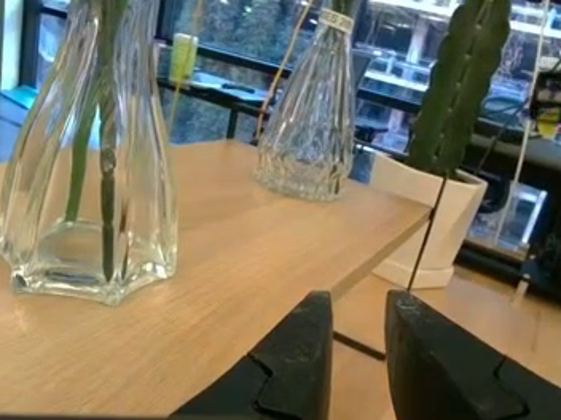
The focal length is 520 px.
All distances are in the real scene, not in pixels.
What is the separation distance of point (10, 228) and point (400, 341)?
0.522 feet

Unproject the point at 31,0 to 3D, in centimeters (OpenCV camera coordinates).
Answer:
(-173.9, -146.2, 367.3)

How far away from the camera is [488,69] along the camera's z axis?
1.892ft

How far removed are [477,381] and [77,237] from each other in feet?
0.51

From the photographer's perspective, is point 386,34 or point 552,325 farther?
point 386,34

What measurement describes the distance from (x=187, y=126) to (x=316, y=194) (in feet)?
10.00

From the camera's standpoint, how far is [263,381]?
0.218 ft

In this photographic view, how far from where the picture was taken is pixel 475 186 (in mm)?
585

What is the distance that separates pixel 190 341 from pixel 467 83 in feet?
1.68

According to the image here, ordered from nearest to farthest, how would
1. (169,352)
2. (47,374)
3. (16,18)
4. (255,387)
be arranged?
(255,387), (47,374), (169,352), (16,18)

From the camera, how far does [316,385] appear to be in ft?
0.24

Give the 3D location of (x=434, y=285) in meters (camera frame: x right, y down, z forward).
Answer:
(0.191, 0.094, 0.630)

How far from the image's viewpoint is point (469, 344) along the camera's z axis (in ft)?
0.25

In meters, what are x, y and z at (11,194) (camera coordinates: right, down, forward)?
(-0.096, -0.005, 0.188)

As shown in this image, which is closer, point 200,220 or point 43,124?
point 43,124

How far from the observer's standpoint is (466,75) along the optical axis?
58.1 centimetres

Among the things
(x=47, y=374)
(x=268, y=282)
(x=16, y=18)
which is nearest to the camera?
(x=47, y=374)

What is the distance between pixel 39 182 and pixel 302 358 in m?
0.14

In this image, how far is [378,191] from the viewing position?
16.64 inches

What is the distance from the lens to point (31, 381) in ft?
0.48

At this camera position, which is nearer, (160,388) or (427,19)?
(160,388)

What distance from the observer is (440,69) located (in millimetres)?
597
